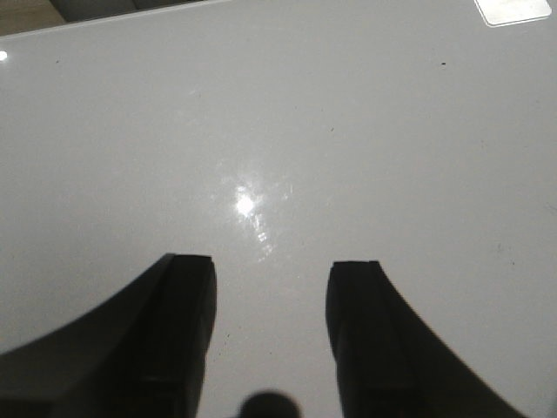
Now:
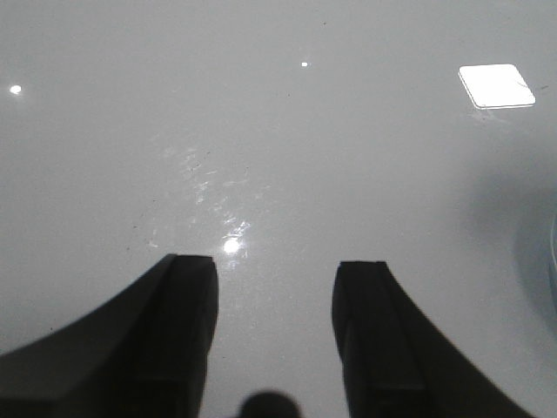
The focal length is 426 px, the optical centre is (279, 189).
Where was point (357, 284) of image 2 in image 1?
on the gripper
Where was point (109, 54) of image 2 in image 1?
[102, 199]
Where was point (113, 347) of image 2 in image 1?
on the gripper
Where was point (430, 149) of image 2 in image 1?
[455, 313]
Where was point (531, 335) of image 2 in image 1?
out of view
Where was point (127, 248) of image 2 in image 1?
out of view
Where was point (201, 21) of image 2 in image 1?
[194, 136]
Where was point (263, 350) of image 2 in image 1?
out of view
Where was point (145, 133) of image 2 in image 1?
hidden
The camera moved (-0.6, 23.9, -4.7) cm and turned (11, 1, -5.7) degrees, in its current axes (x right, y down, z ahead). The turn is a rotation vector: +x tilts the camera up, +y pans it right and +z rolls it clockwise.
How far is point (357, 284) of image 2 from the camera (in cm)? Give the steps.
Same point in image 1: it moves with the camera, so can't triangulate
Depth ≈ 10.0 cm
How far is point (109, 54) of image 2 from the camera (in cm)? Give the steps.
Same point in image 1: (102, 199)
Lens distortion: small
Without the rotation = (102, 199) rotated by (-11, -1, 5.7) degrees = (85, 264)
Parallax in y = 264 - 54 = 210 px
Pixels from centre = 264 - 189 = 75 px
Depth = (focal length * move down - pixels from centre * move ahead) / parallax = (426 * 23.9 - 75 * (-4.7)) / 210 = (10181.4 - (-352.5)) / 210 = 10533.9 / 210 = 50.2 cm
